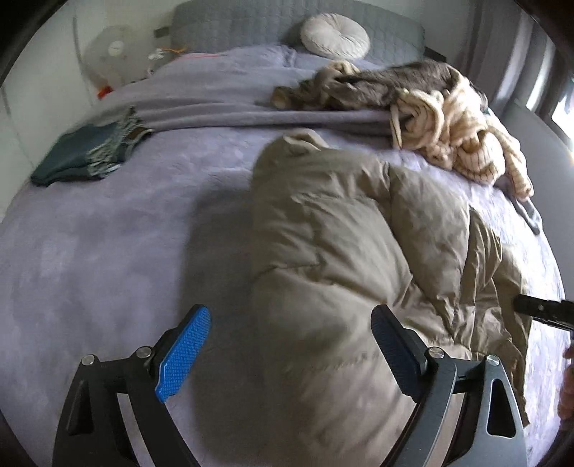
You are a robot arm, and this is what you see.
Query: Would you say point [178, 96] or the lavender bed @ [108, 243] is farther from the camera?
A. the lavender bed @ [108, 243]
B. point [178, 96]
Result: B. point [178, 96]
Query: Would you say point [134, 218] or point [237, 423] is farther from the camera?
A. point [134, 218]
B. point [237, 423]
Result: A. point [134, 218]
Query: Would you say point [135, 217] or point [426, 352] is farther from the camera?
A. point [426, 352]
B. point [135, 217]
Result: B. point [135, 217]
